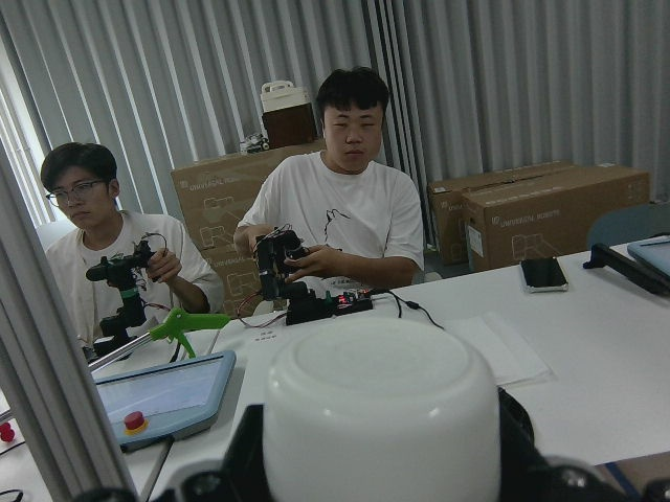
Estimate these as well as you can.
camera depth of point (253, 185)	9.2 feet
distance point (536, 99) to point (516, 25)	1.6 feet
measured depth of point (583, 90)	10.5 feet
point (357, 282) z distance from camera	4.4 feet
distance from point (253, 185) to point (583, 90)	7.3 feet
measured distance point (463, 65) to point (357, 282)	7.6 feet
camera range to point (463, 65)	10.2 feet
